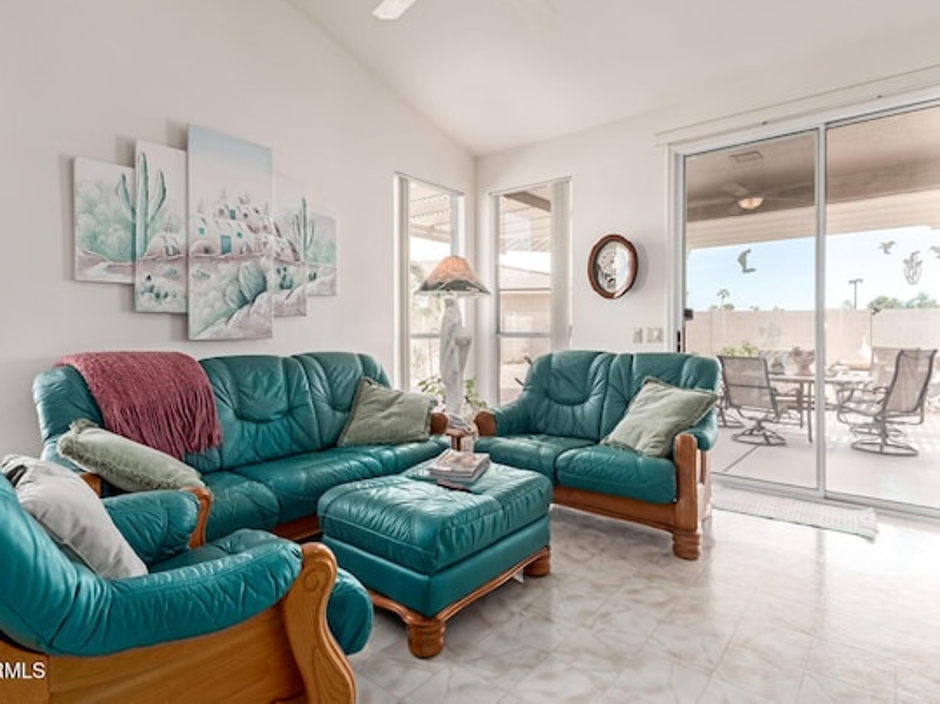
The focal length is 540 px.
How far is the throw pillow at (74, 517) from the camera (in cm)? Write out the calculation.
Edges: (16, 455), (134, 577)
Actual span: about 35.9 cm
Apparent span = sqrt((134 - 16)^2 + (577 - 455)^2) = 170 px
Distance from the camera = focal length * actual span / apparent span = 540 * 35.9 / 170 = 114.0 cm
